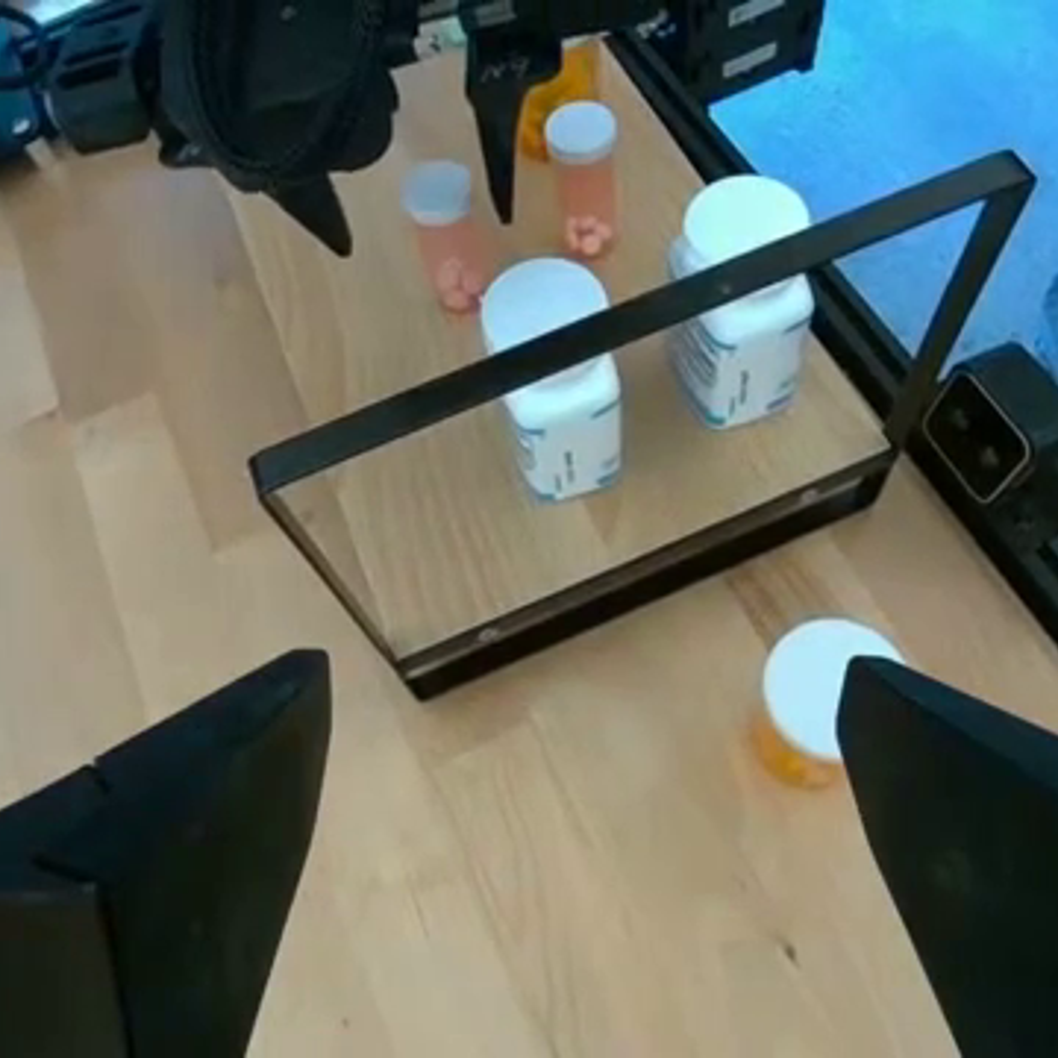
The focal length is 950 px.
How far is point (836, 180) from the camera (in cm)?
150.9
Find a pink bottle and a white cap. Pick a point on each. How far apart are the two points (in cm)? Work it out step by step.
Pink bottle: pixel (439, 186), depth ≈ 35.1 cm
White cap: pixel (803, 677), depth ≈ 29.8 cm
Difference across the image ≈ 21.0 cm
Depth difference = 35.1 - 29.8 = 5.3 cm
Total distance = √(difference across the image² + depth difference²) = √(21.0² + 5.3²) = 21.7 cm
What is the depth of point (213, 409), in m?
0.455
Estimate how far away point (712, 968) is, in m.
0.325
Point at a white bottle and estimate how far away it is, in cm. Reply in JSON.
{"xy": [548, 292], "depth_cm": 29.7}
